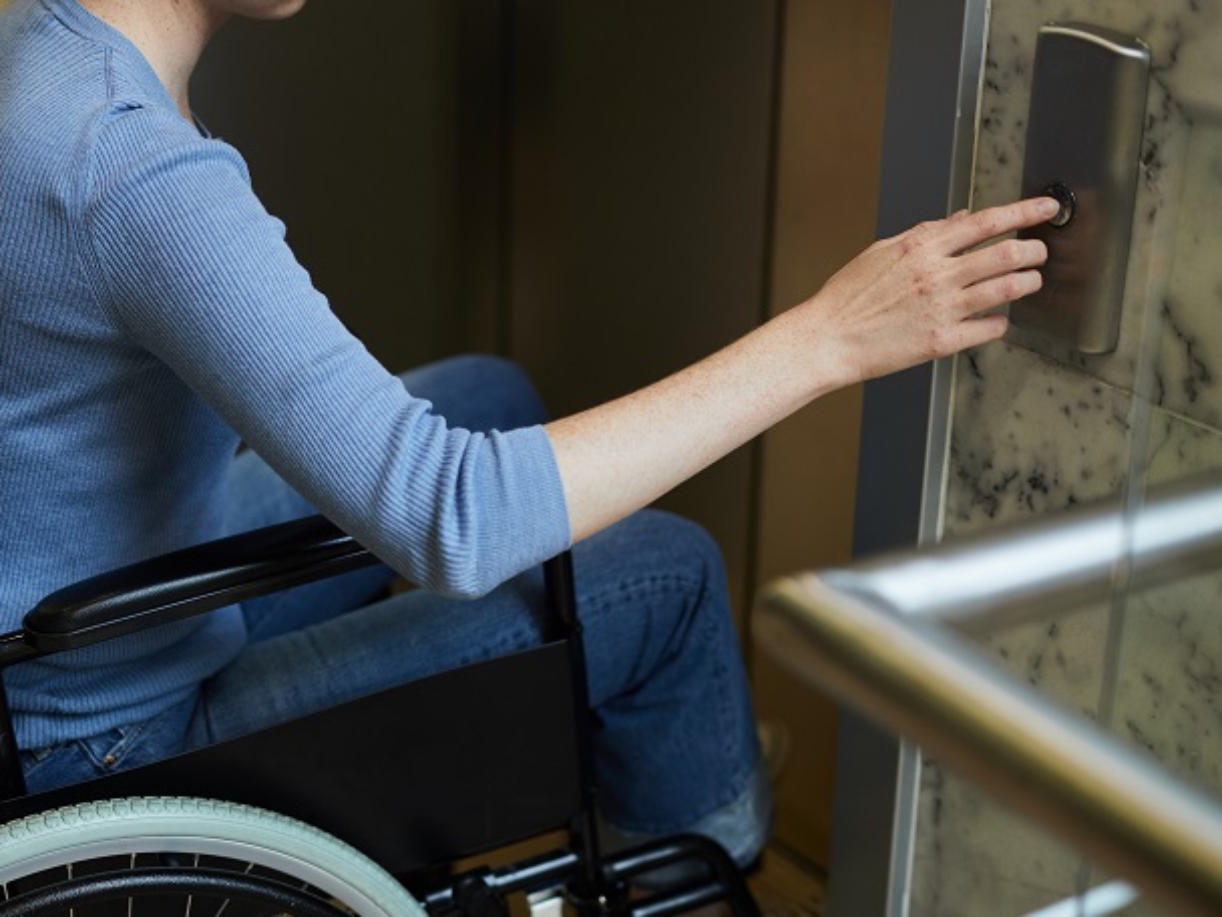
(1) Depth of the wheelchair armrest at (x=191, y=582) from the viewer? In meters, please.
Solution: That's 2.065 m.
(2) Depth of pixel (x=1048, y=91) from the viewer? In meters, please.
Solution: That's 2.067 m.
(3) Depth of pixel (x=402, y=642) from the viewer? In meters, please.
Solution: That's 2.249 m.
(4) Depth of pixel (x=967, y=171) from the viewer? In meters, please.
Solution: That's 2.156 m.
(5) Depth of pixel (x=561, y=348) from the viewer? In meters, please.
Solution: That's 3.066 m.
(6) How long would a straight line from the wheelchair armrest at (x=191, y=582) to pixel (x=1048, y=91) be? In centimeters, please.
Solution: Straight line: 67.3 cm.
